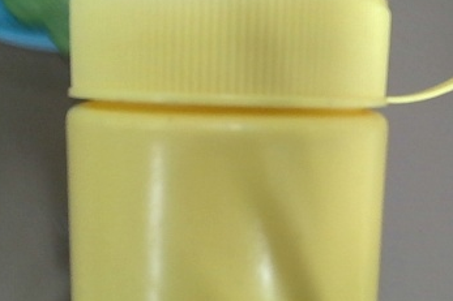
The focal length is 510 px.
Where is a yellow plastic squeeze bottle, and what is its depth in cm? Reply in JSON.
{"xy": [229, 140], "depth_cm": 6.9}
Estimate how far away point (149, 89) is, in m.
0.07
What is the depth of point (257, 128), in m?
0.07
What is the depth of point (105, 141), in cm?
7.4
